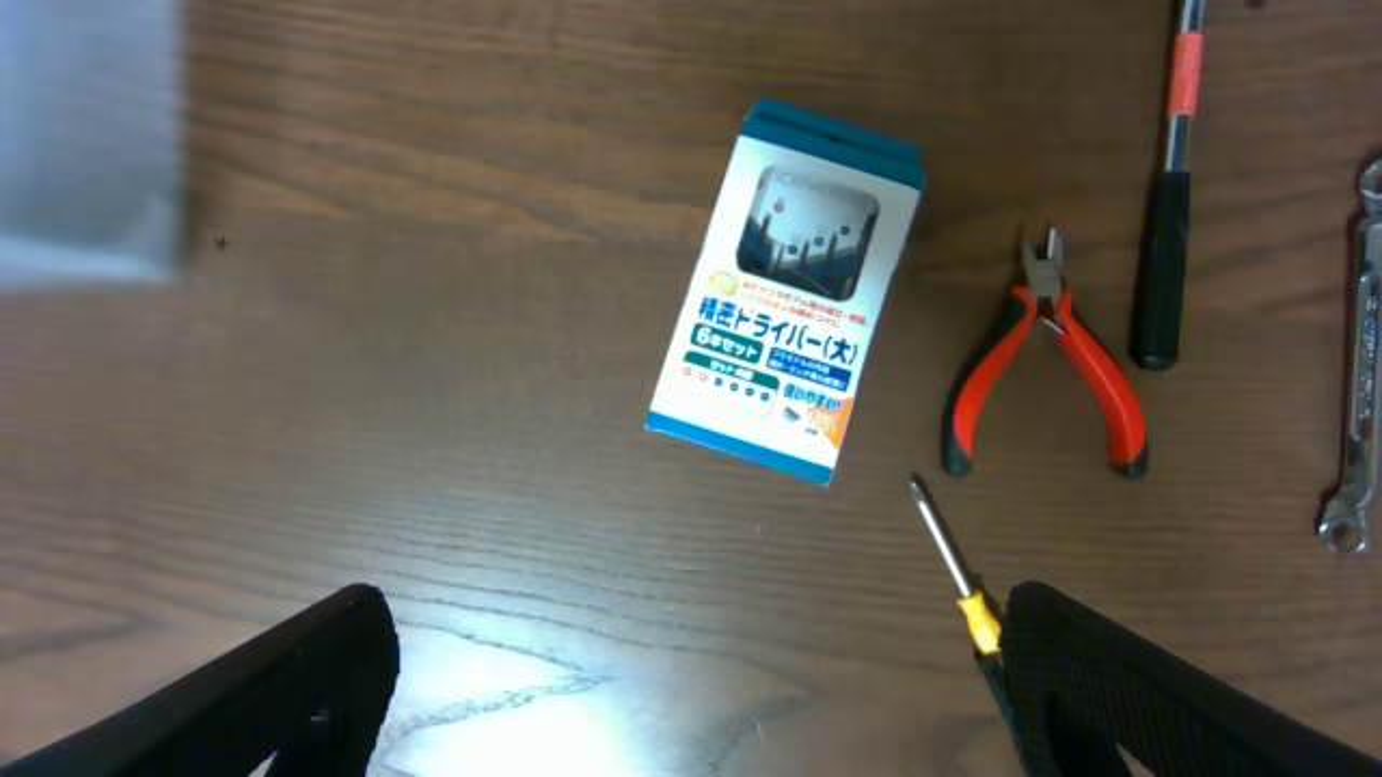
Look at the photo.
Would a 17 centimetres slot accommodate the box at pixel <823, 186> widthwise? Return a boolean. -> true
